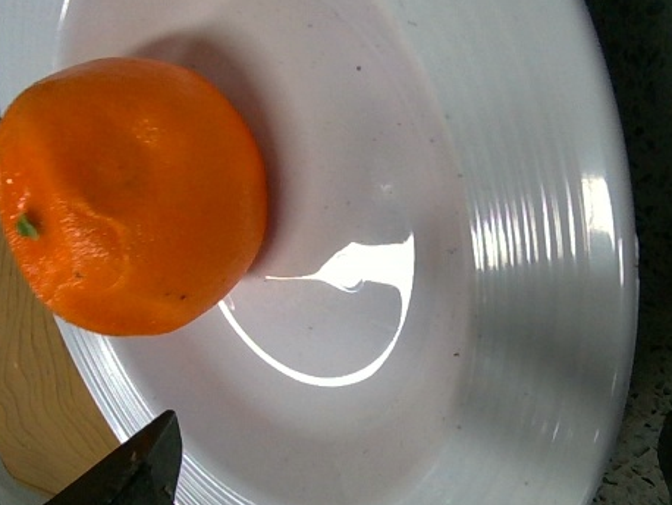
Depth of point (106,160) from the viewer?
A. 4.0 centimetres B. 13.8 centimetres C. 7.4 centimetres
B.
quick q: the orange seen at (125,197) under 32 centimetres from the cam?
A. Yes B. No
A.
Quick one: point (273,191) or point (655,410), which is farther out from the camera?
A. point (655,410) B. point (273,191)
B.
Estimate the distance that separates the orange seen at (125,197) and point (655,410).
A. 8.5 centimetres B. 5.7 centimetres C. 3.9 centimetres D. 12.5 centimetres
D.
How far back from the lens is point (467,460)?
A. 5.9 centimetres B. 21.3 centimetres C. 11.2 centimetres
C.
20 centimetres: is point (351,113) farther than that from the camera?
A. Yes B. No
B.
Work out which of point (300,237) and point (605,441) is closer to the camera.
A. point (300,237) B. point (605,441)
B.
